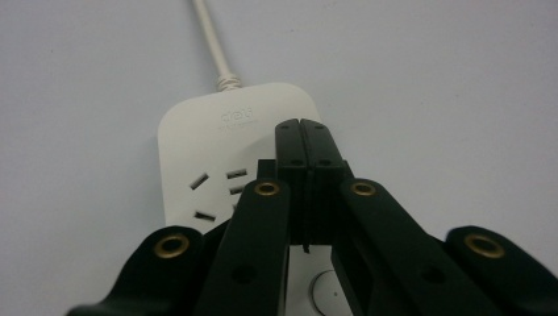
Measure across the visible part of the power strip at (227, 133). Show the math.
Actual size ≈ 6.7 cm
Endpoints: (164, 202), (273, 83)
Size in pixels = sqrt((273 - 164)^2 + (202 - 83)^2) = 161 px
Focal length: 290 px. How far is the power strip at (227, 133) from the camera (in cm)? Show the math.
Distance from the camera = focal length * actual size / size in pixels = 290 * 6.7 / 161 = 12.1 cm
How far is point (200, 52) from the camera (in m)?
0.176
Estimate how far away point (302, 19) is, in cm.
19.0
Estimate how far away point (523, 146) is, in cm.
15.2
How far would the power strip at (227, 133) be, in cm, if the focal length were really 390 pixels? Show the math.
Distance from the camera = focal length * actual size / size in pixels = 390 * 6.7 / 161 = 16.2 cm
